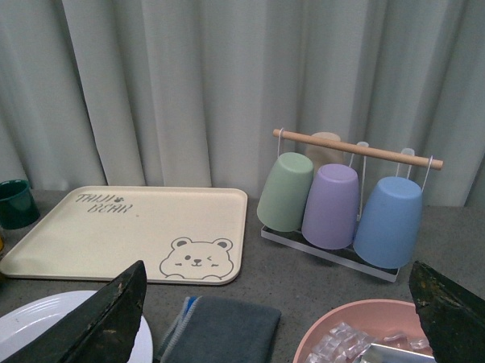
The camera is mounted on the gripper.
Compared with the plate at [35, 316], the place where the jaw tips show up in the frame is higher.
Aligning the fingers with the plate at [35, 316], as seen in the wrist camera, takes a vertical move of 26 centimetres down.
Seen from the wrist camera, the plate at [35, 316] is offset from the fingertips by 27 centimetres to the left.
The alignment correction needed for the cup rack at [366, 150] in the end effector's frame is 17 centimetres to the right and 11 centimetres down.
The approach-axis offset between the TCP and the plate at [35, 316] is 19 centimetres.
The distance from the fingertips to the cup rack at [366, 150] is 42 centimetres.
